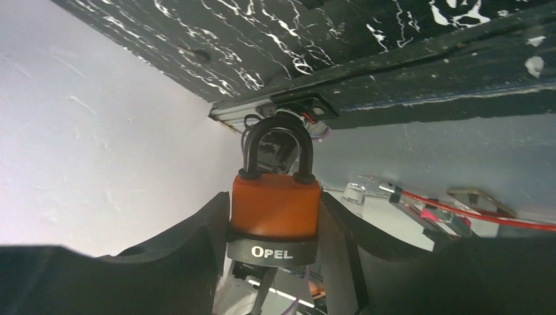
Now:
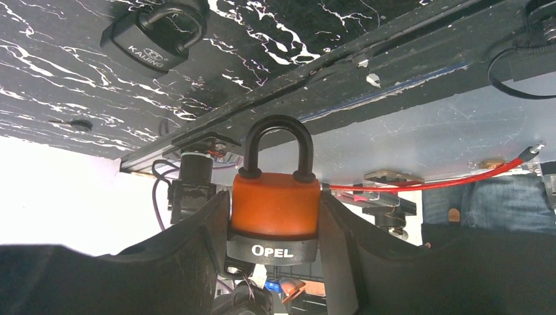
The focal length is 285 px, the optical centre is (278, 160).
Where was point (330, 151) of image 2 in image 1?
[427, 148]
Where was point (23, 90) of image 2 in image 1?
[175, 7]
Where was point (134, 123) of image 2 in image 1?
[249, 64]
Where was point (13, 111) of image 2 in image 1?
[155, 29]
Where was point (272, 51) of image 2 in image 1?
[437, 4]
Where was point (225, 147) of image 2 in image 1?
[323, 113]
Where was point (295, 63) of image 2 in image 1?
[454, 25]
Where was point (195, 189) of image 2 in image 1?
[282, 145]
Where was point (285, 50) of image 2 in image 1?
[453, 5]
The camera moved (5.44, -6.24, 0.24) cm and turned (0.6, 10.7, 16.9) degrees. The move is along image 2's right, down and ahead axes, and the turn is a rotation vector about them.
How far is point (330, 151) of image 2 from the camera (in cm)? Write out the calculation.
Match in image 1: (427, 148)
Lens distortion: small
Corrected for the turn = (427, 148) rotated by (-0.6, -10.7, -16.9) degrees = (357, 119)
Parallax in y = 119 - 151 = -32 px
Pixels from centre = 119 - 160 = -41 px
Depth = (focal length * move down - pixels from centre * move ahead) / parallax = (285 * (-6.24) - (-41) * 0.24) / (-32) = (-1778.4 - (-9.84)) / (-32) = -1768.56 / (-32) = 55.3 cm
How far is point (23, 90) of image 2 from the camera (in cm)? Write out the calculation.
Match in image 1: (175, 7)
Lens distortion: small
Corrected for the turn = (175, 7) rotated by (-0.6, -10.7, -16.9) degrees = (65, 43)
Parallax in y = 43 - 90 = -47 px
Pixels from centre = 43 - 160 = -117 px
Depth = (focal length * move down - pixels from centre * move ahead) / parallax = (285 * (-6.24) - (-117) * 0.24) / (-47) = (-1778.4 - (-28.08)) / (-47) = -1750.32 / (-47) = 37.2 cm
